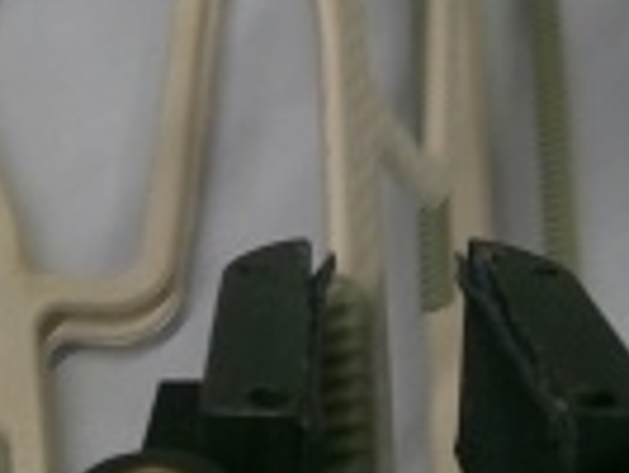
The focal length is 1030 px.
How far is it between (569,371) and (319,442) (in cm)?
2.1

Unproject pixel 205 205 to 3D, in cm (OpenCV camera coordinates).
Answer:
(-2.2, -0.6, 20.4)

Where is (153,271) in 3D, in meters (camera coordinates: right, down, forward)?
(-0.030, 0.007, 0.189)

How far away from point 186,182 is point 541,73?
0.083 meters

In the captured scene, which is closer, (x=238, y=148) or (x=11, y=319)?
(x=11, y=319)

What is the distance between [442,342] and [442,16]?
7.9 centimetres

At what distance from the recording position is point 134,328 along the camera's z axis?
0.185 metres

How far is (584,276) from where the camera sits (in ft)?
0.654

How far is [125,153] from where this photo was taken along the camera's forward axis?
21.0 cm

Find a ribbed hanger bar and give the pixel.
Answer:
(352, 413)

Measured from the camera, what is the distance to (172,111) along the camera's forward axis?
0.212m

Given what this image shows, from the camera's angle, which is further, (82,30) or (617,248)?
(82,30)

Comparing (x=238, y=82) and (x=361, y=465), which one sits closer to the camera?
(x=361, y=465)

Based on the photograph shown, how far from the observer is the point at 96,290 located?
185 millimetres

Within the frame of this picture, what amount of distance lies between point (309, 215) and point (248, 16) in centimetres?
5.6

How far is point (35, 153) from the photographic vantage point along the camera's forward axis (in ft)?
0.686

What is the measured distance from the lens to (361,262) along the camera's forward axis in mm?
101

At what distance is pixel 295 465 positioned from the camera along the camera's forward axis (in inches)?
2.96
